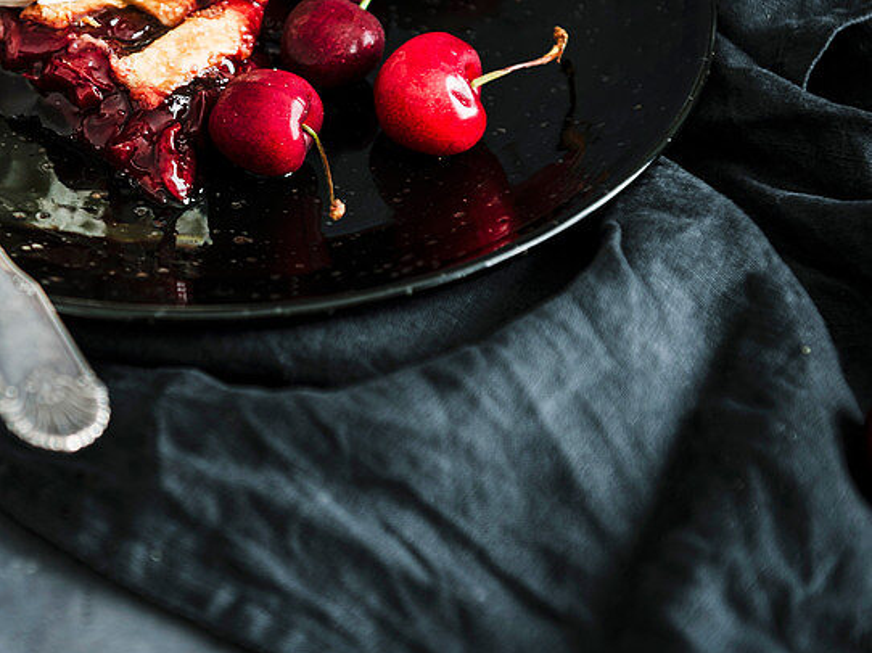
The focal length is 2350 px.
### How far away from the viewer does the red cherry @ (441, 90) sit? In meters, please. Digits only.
0.506

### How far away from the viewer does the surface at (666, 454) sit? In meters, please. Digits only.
0.470

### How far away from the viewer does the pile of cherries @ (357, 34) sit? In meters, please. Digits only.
0.529

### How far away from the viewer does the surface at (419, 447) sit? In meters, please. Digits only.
0.459

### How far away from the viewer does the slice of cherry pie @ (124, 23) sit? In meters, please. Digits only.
0.537

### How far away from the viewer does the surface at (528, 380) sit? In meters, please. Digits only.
0.471

